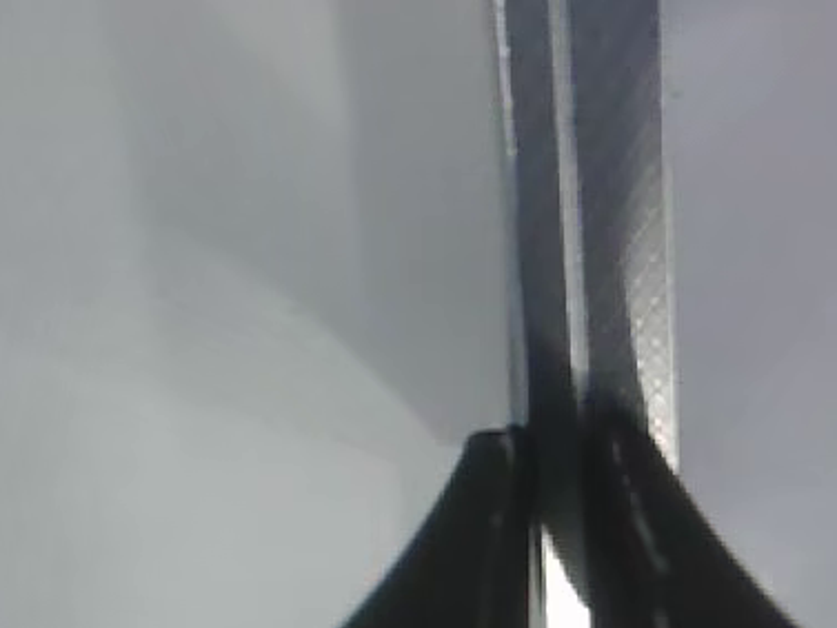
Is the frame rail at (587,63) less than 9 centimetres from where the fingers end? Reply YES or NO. YES.
